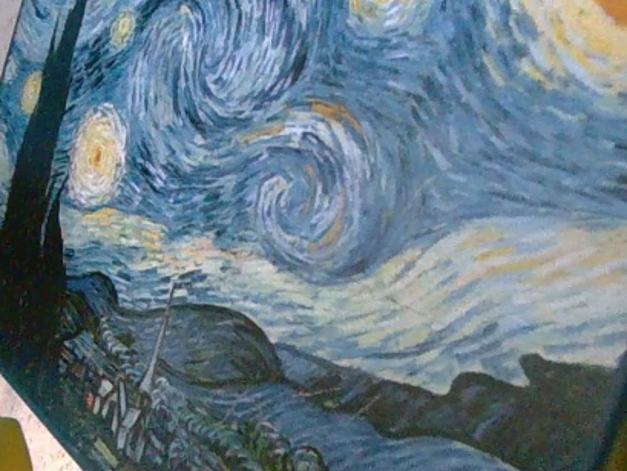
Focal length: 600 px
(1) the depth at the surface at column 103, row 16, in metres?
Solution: around 0.136 m
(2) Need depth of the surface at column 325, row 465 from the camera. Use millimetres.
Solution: around 85 mm
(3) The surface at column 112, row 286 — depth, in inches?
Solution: around 4.8 in
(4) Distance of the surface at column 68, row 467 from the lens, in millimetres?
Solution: around 253 mm
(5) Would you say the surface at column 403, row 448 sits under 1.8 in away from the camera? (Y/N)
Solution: N
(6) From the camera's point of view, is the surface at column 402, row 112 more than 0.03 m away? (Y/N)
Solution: Y
